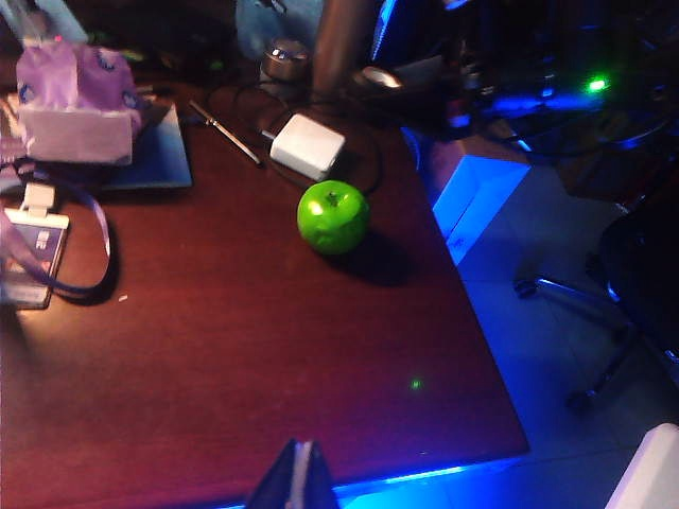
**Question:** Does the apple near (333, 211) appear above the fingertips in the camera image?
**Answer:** Yes.

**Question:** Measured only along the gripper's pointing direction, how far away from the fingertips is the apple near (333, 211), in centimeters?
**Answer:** 40.7cm.

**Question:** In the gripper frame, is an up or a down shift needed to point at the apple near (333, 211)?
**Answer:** Down.

